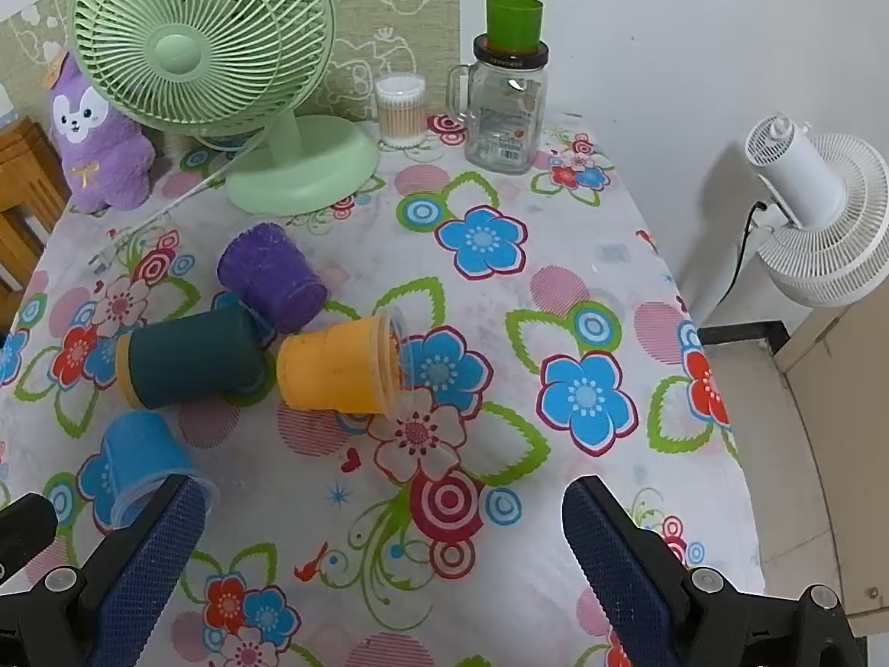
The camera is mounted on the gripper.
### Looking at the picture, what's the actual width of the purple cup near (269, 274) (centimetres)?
6 centimetres

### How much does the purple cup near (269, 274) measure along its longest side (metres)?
0.09 metres

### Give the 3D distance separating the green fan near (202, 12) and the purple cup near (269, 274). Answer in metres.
0.21 metres

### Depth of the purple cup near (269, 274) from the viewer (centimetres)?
35 centimetres

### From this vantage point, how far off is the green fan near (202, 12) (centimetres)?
24 centimetres

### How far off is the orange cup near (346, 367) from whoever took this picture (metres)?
0.30 metres

